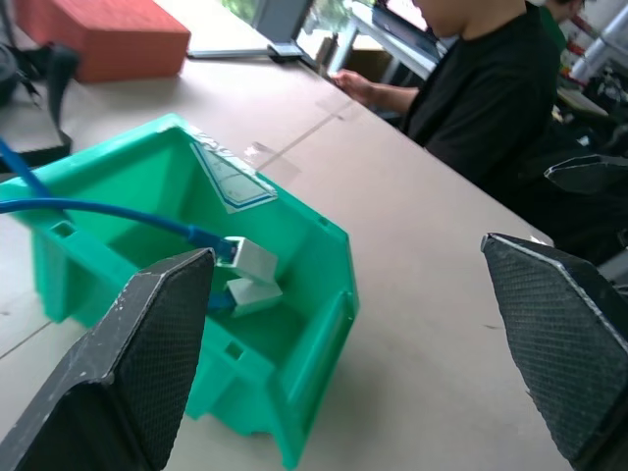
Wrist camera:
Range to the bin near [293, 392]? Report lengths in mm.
188 mm.
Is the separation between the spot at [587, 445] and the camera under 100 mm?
Yes.
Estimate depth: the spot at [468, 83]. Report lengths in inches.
29.8 in.
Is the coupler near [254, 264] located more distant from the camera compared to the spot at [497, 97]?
No.
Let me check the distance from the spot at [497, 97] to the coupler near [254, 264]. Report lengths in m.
0.655 m.
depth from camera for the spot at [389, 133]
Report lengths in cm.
66.3 cm.
